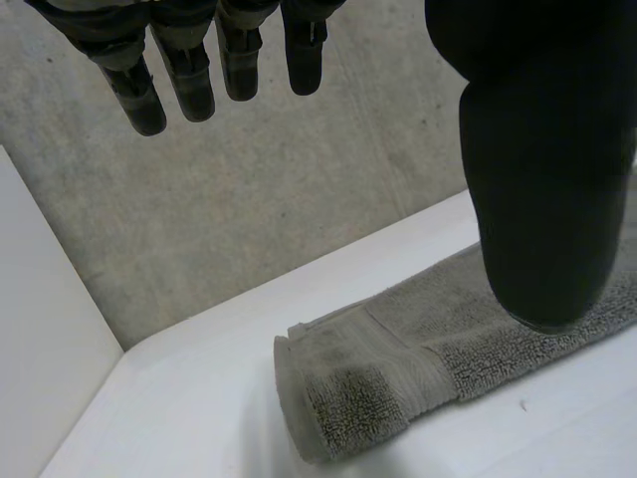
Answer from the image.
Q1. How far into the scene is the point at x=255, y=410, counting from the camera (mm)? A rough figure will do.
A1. 330 mm

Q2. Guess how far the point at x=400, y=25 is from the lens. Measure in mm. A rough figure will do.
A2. 686 mm

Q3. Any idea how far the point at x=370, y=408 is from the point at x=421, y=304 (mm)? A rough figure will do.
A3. 139 mm

